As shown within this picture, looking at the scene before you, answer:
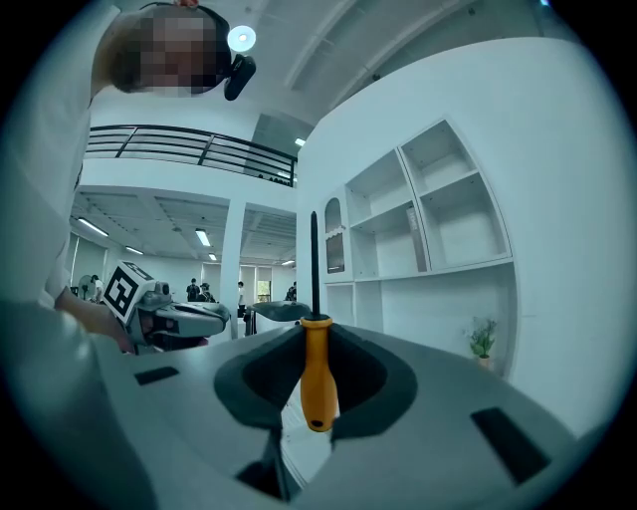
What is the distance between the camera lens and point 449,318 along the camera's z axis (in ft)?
1.821

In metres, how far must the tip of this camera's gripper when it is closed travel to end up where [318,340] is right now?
0.014

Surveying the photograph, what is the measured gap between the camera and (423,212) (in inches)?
20.49

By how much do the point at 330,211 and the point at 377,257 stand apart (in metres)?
0.452

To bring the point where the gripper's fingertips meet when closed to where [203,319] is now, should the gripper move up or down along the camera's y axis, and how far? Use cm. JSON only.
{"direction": "down", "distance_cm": 4.4}

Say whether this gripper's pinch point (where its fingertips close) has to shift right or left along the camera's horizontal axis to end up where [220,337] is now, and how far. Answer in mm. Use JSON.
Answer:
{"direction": "left", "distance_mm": 679}

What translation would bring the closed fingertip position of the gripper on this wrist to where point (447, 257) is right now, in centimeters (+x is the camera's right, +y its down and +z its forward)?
(64.3, -3.0, 49.6)

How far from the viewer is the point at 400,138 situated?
826mm

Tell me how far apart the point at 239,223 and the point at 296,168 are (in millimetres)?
1580

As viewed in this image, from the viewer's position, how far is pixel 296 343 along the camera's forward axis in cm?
9.1

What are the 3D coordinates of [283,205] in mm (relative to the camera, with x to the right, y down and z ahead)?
(-511, -697, 2133)

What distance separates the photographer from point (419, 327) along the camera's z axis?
2.213 ft

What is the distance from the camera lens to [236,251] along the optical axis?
1701 mm

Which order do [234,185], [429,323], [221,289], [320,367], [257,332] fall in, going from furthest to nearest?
[234,185] > [221,289] > [257,332] > [429,323] > [320,367]

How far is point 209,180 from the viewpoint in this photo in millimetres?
1597

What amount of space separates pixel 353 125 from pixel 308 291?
6.134 ft

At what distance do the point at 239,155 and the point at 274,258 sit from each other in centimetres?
319.5

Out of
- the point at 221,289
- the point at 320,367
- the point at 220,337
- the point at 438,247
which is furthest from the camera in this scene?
the point at 221,289

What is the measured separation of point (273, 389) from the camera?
0.205 feet

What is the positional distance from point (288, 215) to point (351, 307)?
1.722 metres

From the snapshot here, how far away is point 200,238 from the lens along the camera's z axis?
9.098 feet

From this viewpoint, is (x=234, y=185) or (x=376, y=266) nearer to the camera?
(x=376, y=266)

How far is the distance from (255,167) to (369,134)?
6.229ft

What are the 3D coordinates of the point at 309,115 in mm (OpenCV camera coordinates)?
(-215, -3409, 2939)

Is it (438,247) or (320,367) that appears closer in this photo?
(320,367)

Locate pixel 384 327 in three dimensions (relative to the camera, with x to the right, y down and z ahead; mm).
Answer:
(428, 476, 858)
